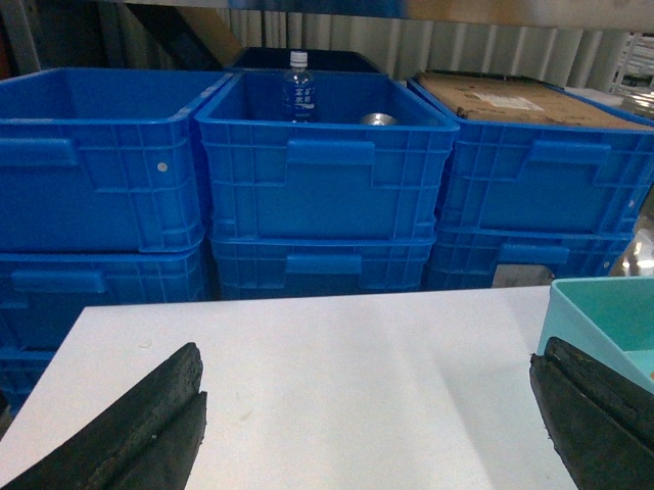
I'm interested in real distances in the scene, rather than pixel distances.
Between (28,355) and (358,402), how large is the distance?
470 millimetres

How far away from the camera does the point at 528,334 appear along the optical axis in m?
0.495

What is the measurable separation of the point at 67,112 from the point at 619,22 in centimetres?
101.5

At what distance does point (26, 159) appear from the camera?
0.427 meters

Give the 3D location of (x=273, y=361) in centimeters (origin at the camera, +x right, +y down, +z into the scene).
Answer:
(-6.7, 11.3, 44.1)

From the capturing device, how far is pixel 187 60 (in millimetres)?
1189

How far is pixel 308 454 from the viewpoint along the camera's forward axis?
0.348 metres

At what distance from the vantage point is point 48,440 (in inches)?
13.85

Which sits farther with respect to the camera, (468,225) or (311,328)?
(468,225)

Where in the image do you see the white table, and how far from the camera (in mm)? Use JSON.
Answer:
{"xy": [337, 369], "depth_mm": 436}

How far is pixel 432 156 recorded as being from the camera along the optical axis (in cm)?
51.6

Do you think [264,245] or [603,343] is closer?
[603,343]

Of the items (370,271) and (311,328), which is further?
(370,271)

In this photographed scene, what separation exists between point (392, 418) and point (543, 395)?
305mm

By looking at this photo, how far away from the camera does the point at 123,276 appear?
51.0 cm

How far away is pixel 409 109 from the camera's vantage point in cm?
68.2

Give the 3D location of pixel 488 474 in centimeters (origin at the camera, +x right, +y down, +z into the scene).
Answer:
(12.6, 18.1, 33.9)

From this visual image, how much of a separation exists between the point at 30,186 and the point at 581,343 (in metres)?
0.582
